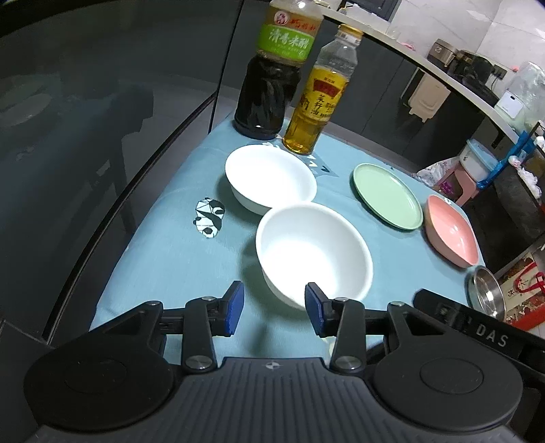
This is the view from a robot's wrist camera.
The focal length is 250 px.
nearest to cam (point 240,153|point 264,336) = point 264,336
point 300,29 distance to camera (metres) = 0.24
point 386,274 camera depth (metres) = 0.30
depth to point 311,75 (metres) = 0.31
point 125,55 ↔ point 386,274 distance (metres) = 0.42
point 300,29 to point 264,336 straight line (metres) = 0.34
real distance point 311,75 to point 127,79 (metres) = 0.25
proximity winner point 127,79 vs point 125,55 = point 125,55
